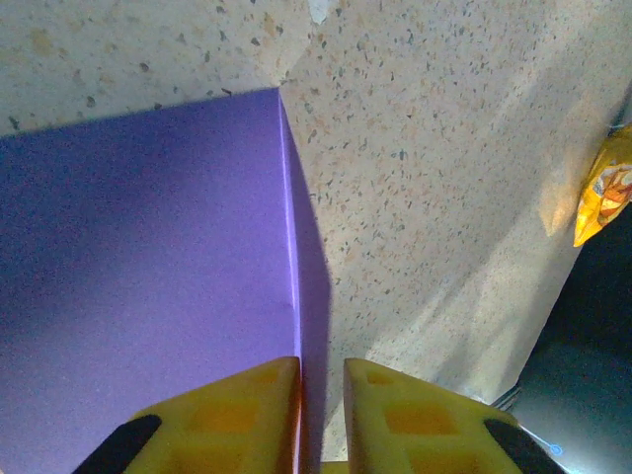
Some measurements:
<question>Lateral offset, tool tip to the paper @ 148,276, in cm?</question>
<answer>left by 4.7 cm</answer>
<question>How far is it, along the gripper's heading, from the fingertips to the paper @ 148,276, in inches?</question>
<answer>0.7 in</answer>
